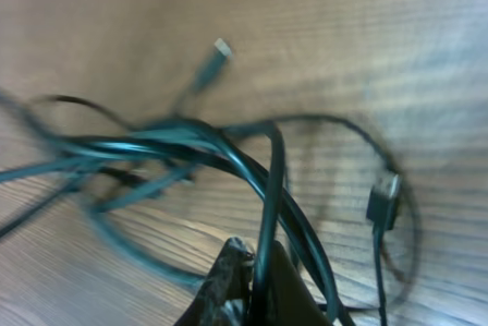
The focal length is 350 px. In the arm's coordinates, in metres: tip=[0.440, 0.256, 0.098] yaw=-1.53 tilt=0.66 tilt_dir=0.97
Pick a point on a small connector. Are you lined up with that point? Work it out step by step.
Small connector: at (381, 209)
Spot straight below the gripper: (373, 184)
Error right in the image ≈ 0.006 m
Error up in the image ≈ -0.012 m
Image right, in the arm's axes = (cos(yaw), sin(yaw)) = (cos(-1.53), sin(-1.53)) = (0.041, -0.999)
Image up, in the arm's axes = (-sin(yaw), cos(yaw)) = (0.999, 0.041)
Move = error right × image right + error up × image up = 0.006 × (0.041, -0.999) + (-0.012) × (0.999, 0.041) = (-0.012, -0.006) m
Target = tip + move = (0.440, 0.256) + (-0.012, -0.006) = (0.428, 0.250) m
Length of the move = √((-0.012)² + (-0.006)²) = 0.013 m
Lined up (within 0.02 m)? 0.013 < 0.02, so yes
